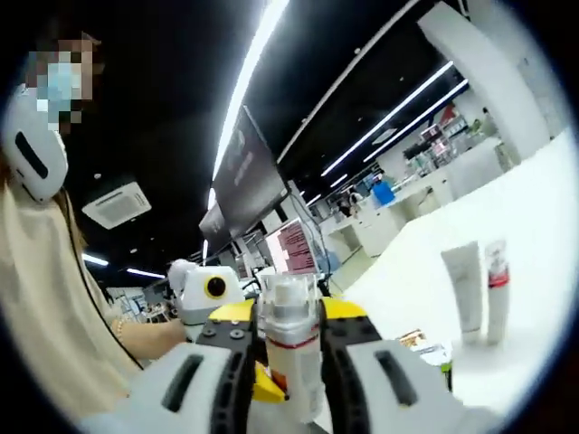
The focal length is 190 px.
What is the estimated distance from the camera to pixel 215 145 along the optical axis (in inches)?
99.08

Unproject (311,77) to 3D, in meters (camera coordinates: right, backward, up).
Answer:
(0.329, -2.108, 1.922)

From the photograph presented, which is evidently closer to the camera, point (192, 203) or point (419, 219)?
point (419, 219)

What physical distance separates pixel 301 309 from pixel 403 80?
14.482 feet

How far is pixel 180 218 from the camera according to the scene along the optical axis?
381.9 centimetres

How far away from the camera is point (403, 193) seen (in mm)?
2560

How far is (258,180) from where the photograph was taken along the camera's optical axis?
24.64 inches

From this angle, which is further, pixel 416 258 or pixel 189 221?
pixel 189 221

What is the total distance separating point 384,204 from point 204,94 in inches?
111.12

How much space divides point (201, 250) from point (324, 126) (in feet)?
15.02

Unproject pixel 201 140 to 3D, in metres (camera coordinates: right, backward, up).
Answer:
(-1.199, -2.287, 1.041)

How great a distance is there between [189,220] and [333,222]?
3316 mm

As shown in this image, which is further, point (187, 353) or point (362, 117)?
point (362, 117)

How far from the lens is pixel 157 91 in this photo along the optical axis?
127.4 cm

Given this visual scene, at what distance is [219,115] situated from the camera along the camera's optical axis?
6.719 ft

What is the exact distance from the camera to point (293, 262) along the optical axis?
77.1 centimetres

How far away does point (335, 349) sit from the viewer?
0.193ft
